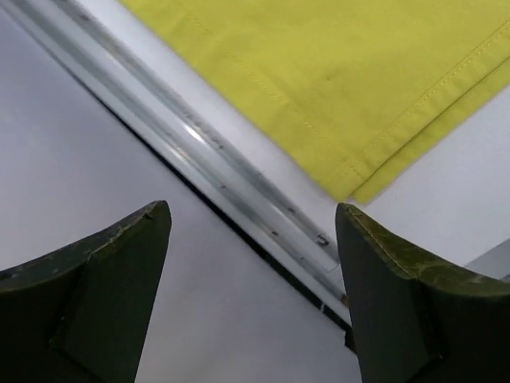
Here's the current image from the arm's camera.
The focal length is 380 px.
Advance the TCP 5 cm along its approach direction: would it remain short of the cloth at column 349, row 33?
yes

Should the end effector go left or right so it's aligned with the cloth at column 349, row 33?
right

